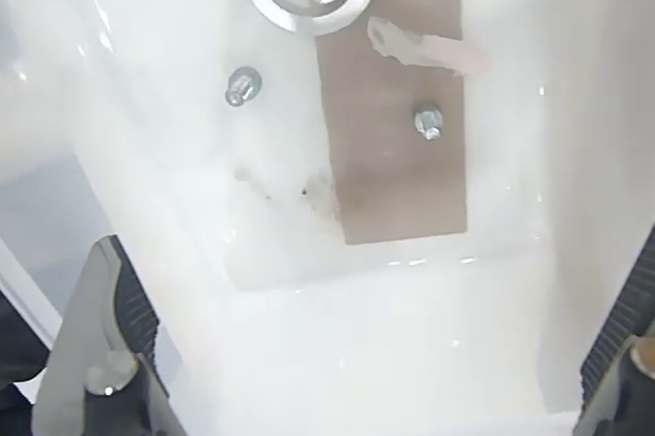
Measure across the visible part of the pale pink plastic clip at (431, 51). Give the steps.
True size: about 4.9 cm
Endpoints: (367, 34), (482, 65)
Size in the image = sqrt((482 - 367)^2 + (65 - 34)^2) = 119 px
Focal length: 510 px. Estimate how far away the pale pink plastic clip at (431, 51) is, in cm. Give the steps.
Distance from the camera = focal length * true size / size in the image = 510 * 4.9 / 119 = 21.0 cm
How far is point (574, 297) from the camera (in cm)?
25.0
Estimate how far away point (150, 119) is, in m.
0.21
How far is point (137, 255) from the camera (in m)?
0.25
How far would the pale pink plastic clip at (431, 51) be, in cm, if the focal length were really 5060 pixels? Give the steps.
Distance from the camera = focal length * true size / size in the image = 5060 * 4.9 / 119 = 208.4 cm
